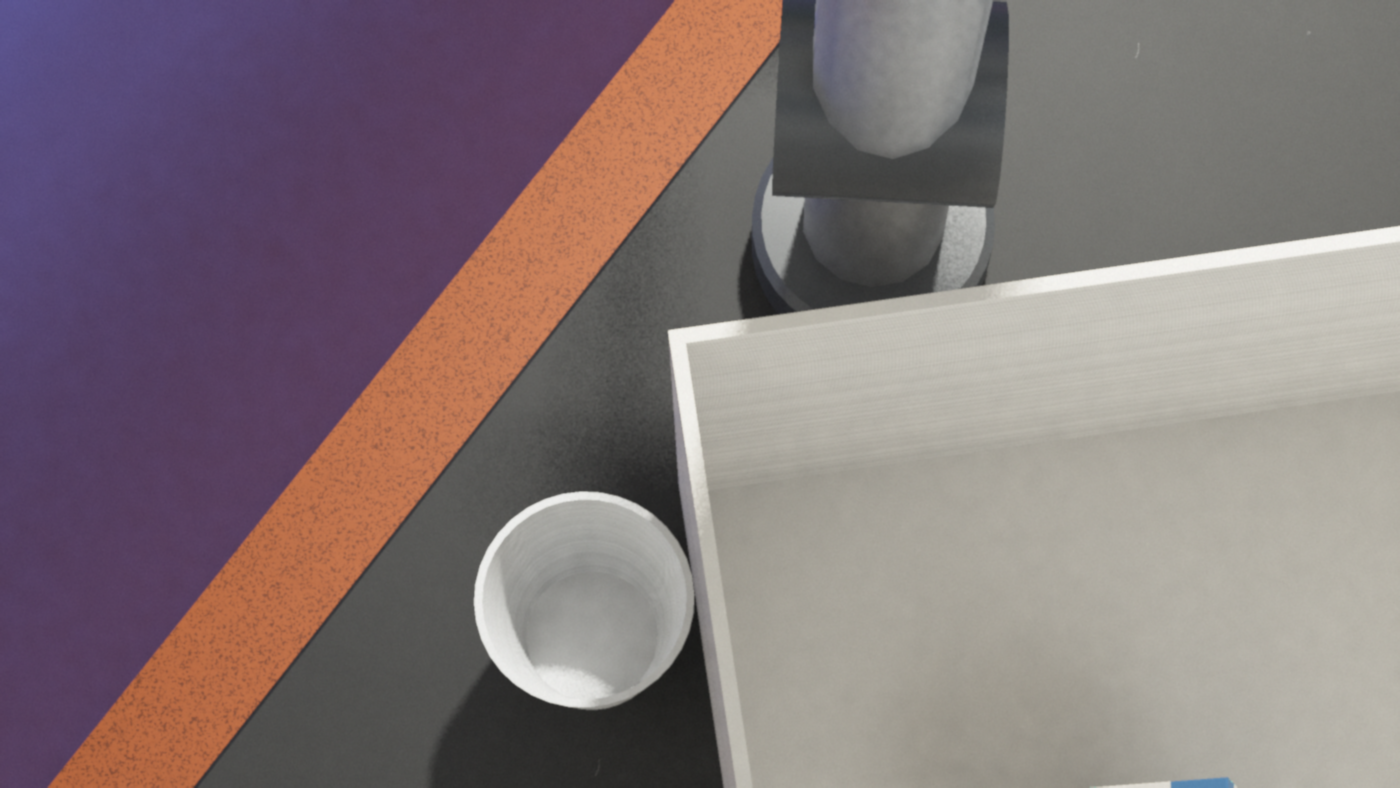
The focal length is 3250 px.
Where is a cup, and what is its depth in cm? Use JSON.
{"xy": [584, 600], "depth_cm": 134.8}
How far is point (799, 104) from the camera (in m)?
1.190
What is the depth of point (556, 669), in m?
1.340
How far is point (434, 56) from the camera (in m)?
1.796
